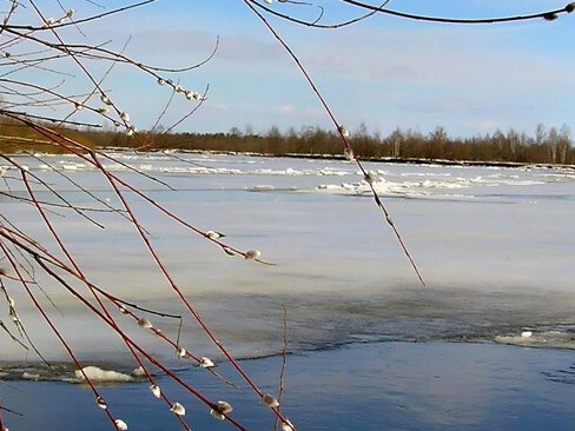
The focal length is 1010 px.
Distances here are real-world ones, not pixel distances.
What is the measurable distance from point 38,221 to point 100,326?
7.06 metres

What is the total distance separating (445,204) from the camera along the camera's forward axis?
1068 inches

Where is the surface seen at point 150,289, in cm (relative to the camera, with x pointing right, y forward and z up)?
(-152, 1111, -82)

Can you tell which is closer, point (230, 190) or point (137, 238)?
point (137, 238)

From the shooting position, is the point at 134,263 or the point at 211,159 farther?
the point at 211,159

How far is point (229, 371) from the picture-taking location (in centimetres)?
812

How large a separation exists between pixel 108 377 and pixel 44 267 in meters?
6.83

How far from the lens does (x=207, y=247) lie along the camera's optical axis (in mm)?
14943

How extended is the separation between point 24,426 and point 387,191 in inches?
974

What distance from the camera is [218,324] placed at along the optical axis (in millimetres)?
9830

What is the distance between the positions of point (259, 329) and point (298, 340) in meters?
0.47

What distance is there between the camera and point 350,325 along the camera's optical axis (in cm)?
1049

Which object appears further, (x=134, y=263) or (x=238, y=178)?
(x=238, y=178)

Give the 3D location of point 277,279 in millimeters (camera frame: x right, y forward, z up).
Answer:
(-138, 13062, -825)

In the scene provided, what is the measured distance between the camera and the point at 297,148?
61.6 m

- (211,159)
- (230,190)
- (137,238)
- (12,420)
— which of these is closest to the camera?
(12,420)

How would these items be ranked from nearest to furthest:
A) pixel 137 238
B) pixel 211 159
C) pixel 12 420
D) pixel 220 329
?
pixel 12 420, pixel 220 329, pixel 137 238, pixel 211 159

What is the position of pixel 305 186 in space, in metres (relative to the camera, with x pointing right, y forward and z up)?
(0.56, 33.20, 0.93)

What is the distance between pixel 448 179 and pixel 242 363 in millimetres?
34281

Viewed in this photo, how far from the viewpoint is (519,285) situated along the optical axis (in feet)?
44.2

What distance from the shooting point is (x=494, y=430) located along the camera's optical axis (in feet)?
24.1

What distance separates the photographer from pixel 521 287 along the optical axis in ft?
43.7

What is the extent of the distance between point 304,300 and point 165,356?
11.3ft
